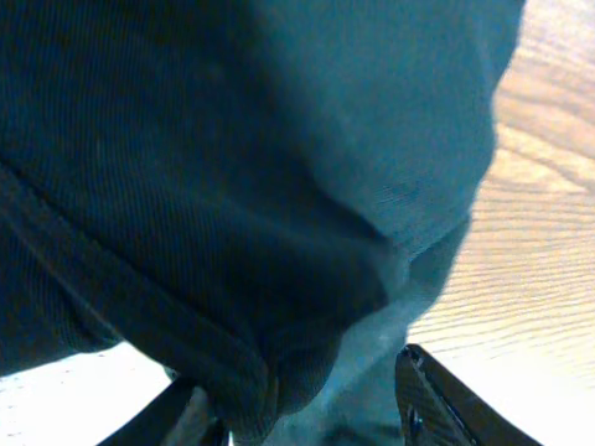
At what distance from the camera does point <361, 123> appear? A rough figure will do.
7 inches.
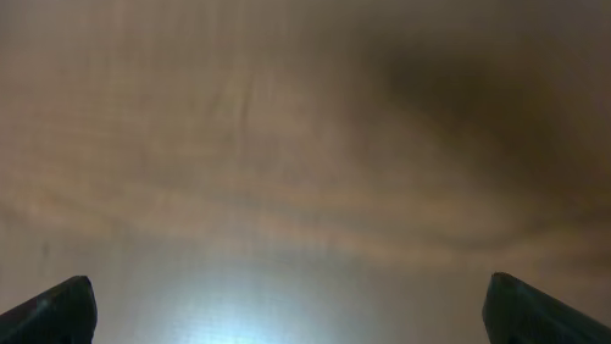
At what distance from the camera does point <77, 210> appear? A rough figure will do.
11 inches.
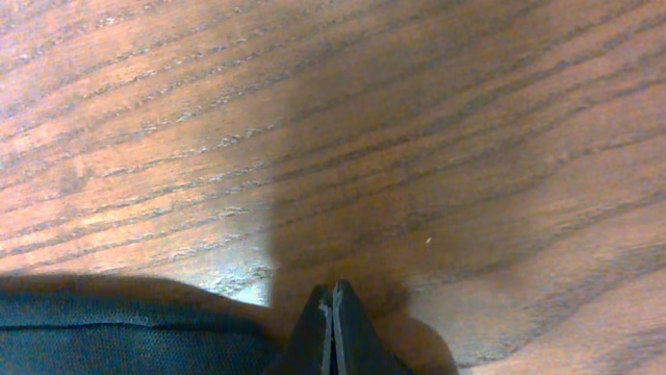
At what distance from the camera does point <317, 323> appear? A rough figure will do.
3 inches.
